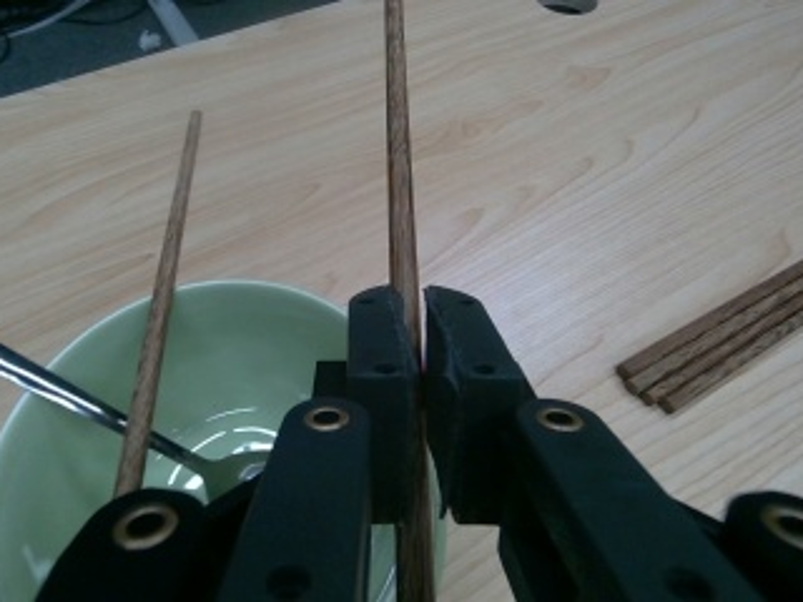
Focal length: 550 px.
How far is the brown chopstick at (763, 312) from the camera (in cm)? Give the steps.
Real span ≈ 2.7 cm
Opposite edges: (751, 291), (780, 341)
Span in pixels = √((780 − 751)² + (341 − 291)²) = 58 px
Depth = focal length × real span ÷ span in pixels = 550 × 2.7 ÷ 58 = 25.6 cm
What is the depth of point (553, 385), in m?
0.239
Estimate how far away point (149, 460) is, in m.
0.202
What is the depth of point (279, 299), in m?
0.183
